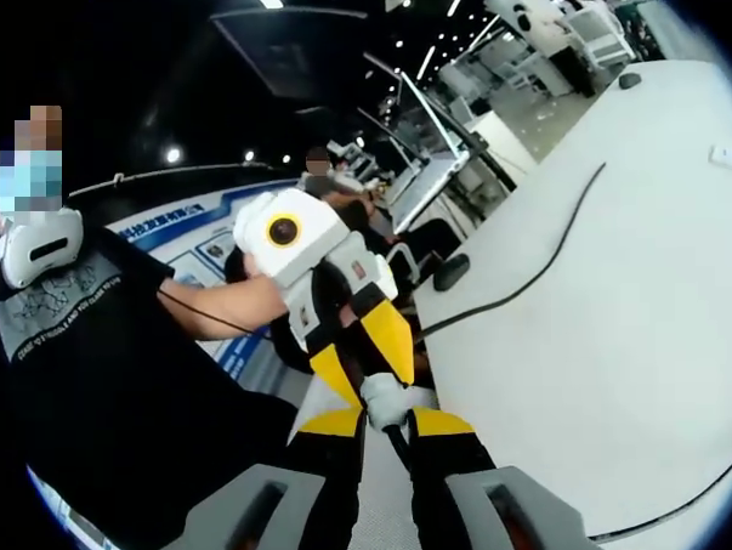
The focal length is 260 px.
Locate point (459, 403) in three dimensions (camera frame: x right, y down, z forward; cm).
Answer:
(12.2, 16.9, 29.1)

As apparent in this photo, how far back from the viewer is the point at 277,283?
0.667 ft

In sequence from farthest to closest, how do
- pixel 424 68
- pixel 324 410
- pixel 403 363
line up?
pixel 424 68
pixel 324 410
pixel 403 363

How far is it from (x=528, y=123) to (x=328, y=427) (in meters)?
4.20

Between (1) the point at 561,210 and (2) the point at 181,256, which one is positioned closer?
(1) the point at 561,210

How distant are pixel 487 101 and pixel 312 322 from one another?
17.800ft

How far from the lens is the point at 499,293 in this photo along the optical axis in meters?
0.37

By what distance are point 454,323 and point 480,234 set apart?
24.3 cm

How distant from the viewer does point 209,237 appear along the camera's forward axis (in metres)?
1.93

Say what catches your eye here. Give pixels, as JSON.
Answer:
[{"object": "cable gland", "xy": [386, 400]}]

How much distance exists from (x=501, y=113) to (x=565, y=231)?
203.14 inches

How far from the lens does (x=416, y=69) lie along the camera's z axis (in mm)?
3751

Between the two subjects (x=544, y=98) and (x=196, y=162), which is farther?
(x=544, y=98)

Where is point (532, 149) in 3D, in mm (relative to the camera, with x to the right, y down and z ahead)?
(1830, -1427, 2179)

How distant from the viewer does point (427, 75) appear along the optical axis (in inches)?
147.31

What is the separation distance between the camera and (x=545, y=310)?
10.60 inches

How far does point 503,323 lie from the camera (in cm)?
32.4

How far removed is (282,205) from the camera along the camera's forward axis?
17.7cm
